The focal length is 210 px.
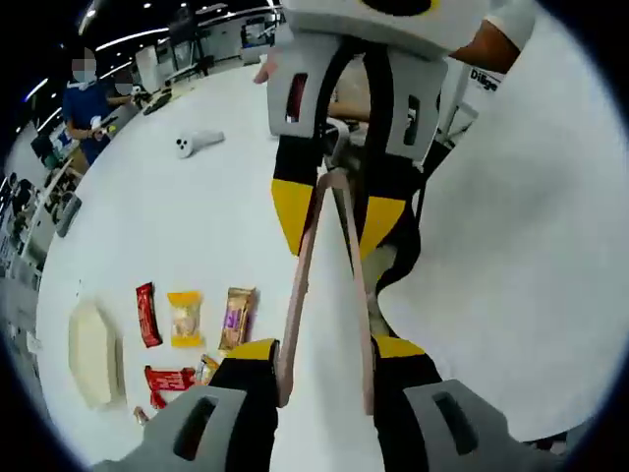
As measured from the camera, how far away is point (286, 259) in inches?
10.46

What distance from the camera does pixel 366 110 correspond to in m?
0.771

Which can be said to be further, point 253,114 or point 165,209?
point 253,114

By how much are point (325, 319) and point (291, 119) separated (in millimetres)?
203

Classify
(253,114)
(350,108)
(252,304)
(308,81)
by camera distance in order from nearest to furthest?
(308,81) → (252,304) → (253,114) → (350,108)

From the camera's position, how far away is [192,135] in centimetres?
38.3

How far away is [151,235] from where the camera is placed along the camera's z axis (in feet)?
0.935

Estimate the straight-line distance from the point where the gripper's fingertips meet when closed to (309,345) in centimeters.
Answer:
10.7

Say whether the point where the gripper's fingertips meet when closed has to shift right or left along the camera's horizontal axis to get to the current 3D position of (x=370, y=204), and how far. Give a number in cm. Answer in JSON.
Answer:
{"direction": "right", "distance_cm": 2.8}

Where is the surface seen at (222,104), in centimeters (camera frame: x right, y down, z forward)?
(-35.8, -50.4, 58.2)

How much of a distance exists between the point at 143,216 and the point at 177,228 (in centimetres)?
12.1

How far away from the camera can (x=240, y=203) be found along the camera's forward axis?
0.317 metres

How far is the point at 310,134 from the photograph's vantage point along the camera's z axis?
88mm

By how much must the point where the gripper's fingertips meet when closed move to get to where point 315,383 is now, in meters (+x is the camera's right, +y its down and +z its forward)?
(-0.002, 0.103, 0.063)

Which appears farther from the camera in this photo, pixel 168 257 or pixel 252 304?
pixel 168 257

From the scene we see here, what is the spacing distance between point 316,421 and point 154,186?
531 millimetres

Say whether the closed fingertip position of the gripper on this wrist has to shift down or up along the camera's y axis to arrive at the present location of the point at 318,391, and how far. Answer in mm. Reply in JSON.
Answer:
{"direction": "down", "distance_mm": 111}

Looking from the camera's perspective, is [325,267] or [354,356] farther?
[325,267]

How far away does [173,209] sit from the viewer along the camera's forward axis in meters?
0.314

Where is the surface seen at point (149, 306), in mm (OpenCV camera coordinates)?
(-243, 92, 213)

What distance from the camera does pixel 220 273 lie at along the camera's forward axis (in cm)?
25.3

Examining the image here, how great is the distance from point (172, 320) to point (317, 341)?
0.597 ft

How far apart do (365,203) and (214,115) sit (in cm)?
68.6

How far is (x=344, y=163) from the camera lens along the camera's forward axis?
3.009 ft

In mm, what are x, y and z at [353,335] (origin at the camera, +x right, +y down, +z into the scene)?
(38, 105, 215)

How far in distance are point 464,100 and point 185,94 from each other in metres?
1.697

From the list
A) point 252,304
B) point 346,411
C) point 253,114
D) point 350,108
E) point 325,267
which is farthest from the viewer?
point 350,108
